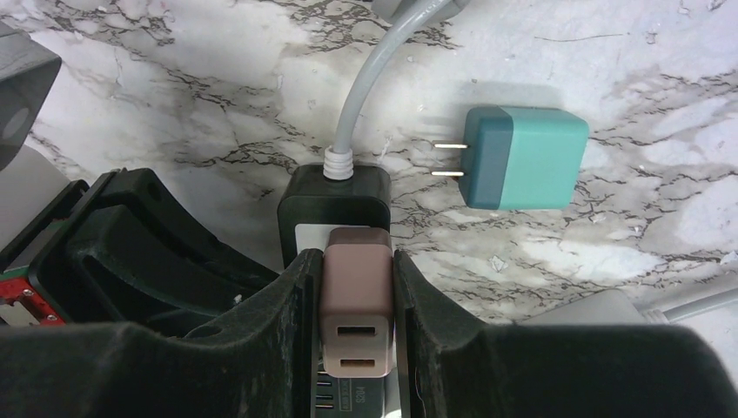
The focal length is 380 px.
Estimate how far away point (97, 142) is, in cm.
18.8
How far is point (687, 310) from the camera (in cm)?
21.2
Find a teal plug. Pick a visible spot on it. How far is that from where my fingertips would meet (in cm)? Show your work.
Where the fingertips would meet: at (357, 259), depth ≈ 14.9 cm
Teal plug: at (524, 144), depth ≈ 15.1 cm
Ahead = object depth - fingertip depth = 15.1 - 14.9 = 0.2 cm
Right of the fingertips ≈ 6.7 cm
Down from the fingertips ≈ -4.6 cm
Total distance = √(ahead² + right² + down²) = √(0.2² + 6.7² + (-4.6)²) = 8.1 cm
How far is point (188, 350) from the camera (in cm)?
4.4
